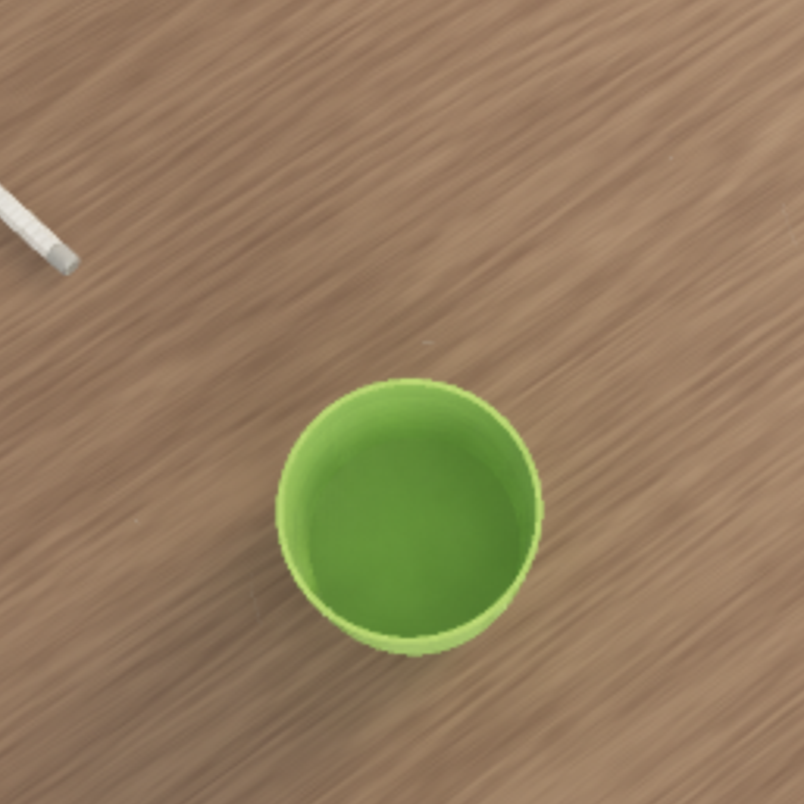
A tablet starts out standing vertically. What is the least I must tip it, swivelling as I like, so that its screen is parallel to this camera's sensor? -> Around 77°.
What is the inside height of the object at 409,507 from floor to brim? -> Around 7.4 cm.
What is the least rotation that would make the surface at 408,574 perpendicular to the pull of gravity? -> Around 0°.
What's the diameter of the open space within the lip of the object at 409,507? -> Around 8.0 cm.
